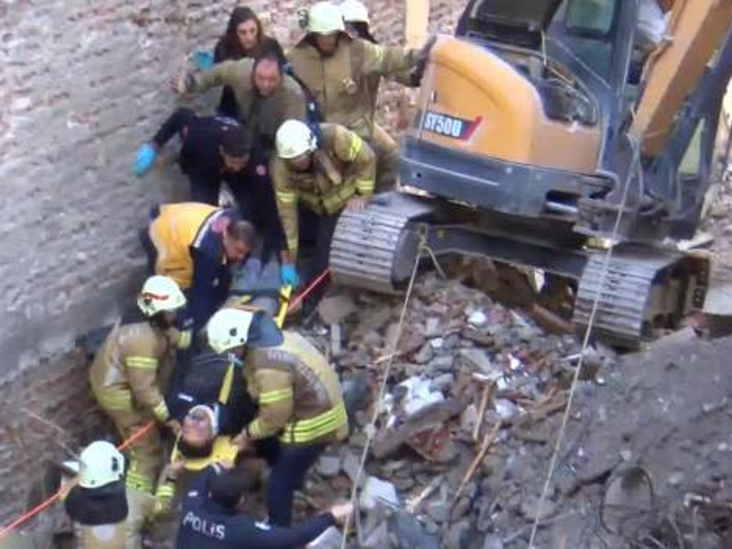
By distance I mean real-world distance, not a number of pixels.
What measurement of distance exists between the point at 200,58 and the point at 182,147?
0.70 m

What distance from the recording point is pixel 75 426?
453 inches

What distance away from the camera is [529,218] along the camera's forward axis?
1142cm

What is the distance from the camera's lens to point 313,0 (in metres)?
14.5

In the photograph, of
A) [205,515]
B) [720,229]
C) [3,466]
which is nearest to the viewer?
[205,515]

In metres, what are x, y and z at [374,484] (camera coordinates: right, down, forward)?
(0.05, 1.19, 10.73)

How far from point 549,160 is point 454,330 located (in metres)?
1.18

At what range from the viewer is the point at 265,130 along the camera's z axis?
1208cm

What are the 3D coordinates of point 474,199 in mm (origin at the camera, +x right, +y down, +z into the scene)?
(653, -451, 11330)

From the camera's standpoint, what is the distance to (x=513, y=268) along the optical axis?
12024 mm

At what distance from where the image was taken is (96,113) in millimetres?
11411

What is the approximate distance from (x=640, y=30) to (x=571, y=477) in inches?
106

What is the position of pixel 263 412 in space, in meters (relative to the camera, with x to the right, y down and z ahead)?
(-0.55, 0.74, 10.06)

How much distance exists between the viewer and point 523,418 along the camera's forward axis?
10742 millimetres

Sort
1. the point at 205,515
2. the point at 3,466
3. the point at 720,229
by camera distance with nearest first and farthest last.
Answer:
the point at 205,515, the point at 3,466, the point at 720,229

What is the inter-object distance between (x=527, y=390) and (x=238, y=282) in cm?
185

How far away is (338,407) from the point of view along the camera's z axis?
10.3 meters

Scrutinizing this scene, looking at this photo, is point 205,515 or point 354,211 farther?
point 354,211

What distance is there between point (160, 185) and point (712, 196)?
17.5 feet

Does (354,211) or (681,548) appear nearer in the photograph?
(681,548)

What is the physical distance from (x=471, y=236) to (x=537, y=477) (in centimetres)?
192

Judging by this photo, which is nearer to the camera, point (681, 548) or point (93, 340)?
point (681, 548)

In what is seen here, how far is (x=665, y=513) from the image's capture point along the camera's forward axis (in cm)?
968
